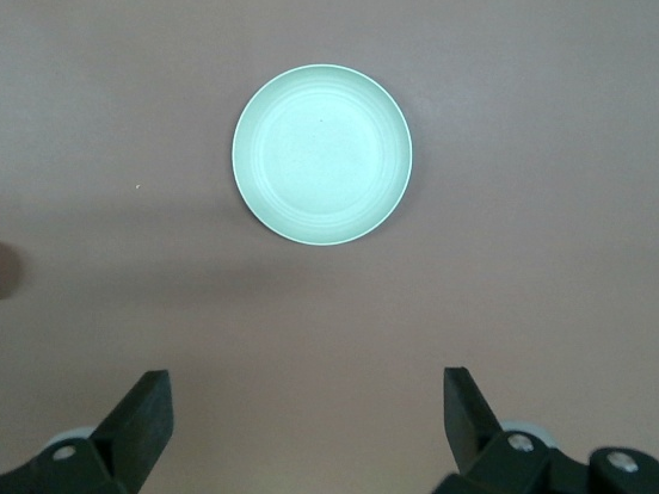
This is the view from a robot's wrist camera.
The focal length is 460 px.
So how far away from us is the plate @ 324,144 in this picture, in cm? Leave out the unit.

59.5

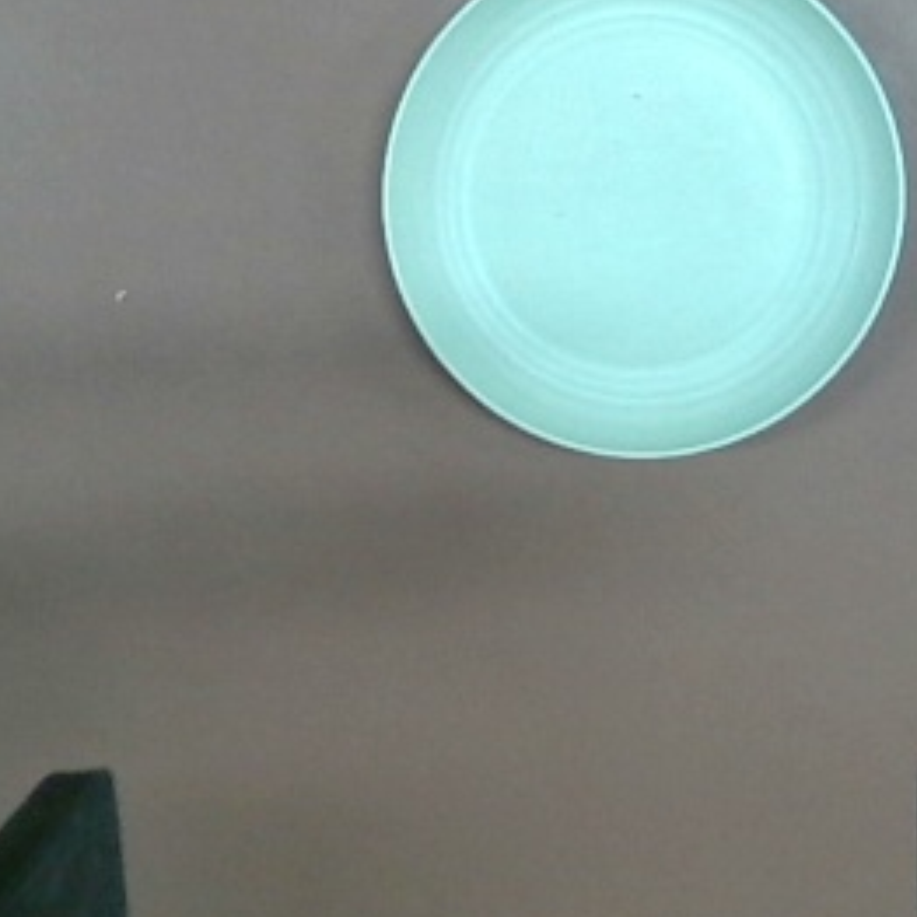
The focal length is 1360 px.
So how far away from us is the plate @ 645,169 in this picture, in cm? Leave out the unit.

60.2

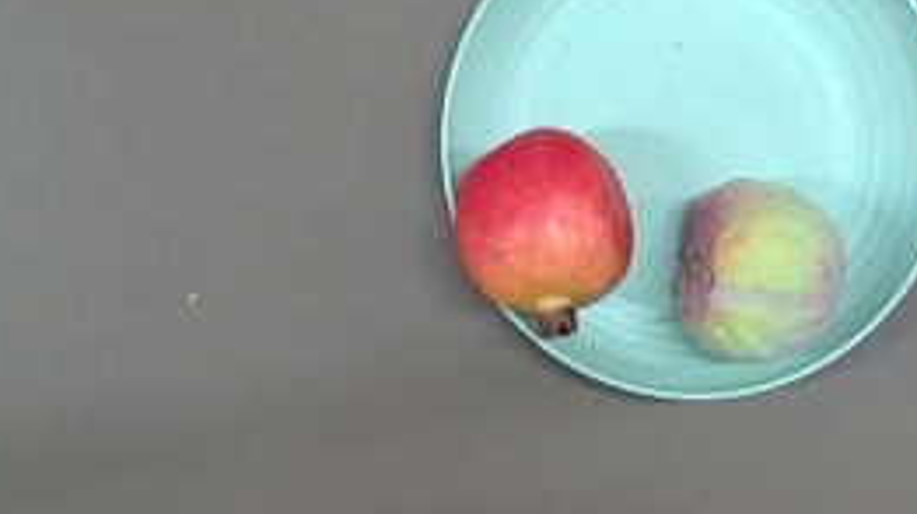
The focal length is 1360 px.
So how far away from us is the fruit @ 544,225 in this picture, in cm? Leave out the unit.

54.7

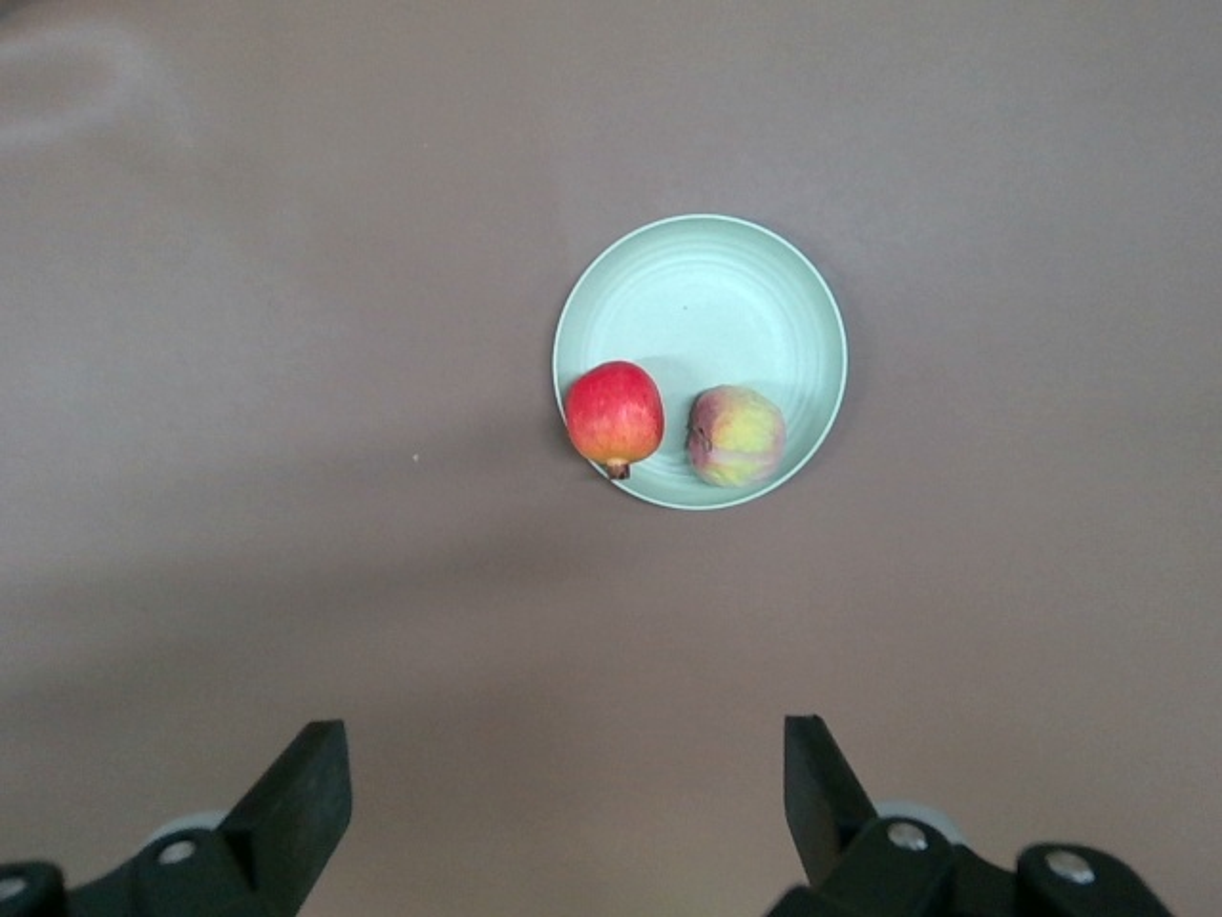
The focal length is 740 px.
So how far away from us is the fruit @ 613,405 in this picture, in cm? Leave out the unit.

52.5

